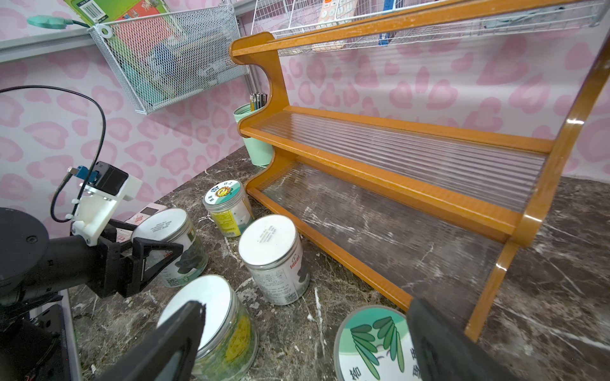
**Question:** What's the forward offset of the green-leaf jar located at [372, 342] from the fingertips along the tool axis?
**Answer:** Approximately 5.4 cm

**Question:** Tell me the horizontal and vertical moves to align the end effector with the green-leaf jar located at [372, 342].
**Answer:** 6.2 cm to the right, then 11.3 cm down

